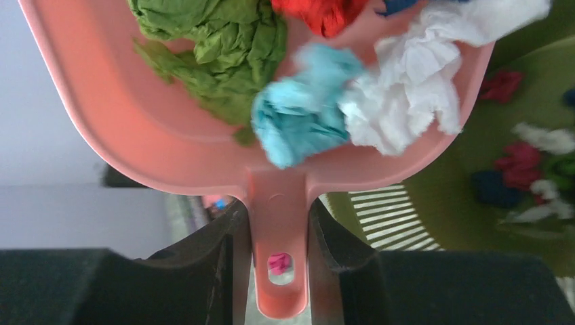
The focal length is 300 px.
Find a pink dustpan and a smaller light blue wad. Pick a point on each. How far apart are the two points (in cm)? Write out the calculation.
Pink dustpan: pixel (142, 124), depth ≈ 11.9 cm
Smaller light blue wad: pixel (298, 123), depth ≈ 11.5 cm
Offset across the image ≈ 6.4 cm
Depth offset = 11.9 - 11.5 = 0.4 cm
Straight-line distance = √(offset across the image² + depth offset²) = √(6.4² + 0.4²) = 6.4 cm
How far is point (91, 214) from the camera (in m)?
0.917
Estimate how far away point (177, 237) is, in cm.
102.6
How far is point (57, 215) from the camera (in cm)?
85.8
